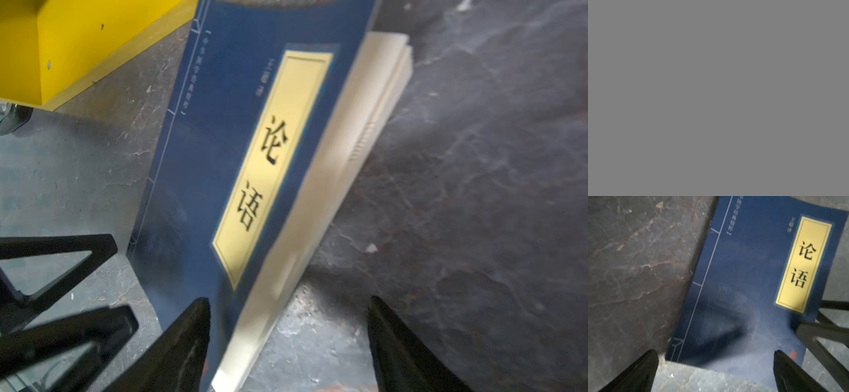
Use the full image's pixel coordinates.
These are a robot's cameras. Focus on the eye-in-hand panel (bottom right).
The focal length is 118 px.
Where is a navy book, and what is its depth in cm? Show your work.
Position in the image: (744, 270)
Endpoints: (696, 266), (820, 306)
Size in pixels = sqrt((820 - 696)^2 + (306 - 266)^2) = 130 px
Real size: about 13.1 cm
Distance = focal length * real size / size in pixels = 118 * 13.1 / 130 = 11.9 cm
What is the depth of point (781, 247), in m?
0.12
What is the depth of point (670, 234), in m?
0.11
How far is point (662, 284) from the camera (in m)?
0.11
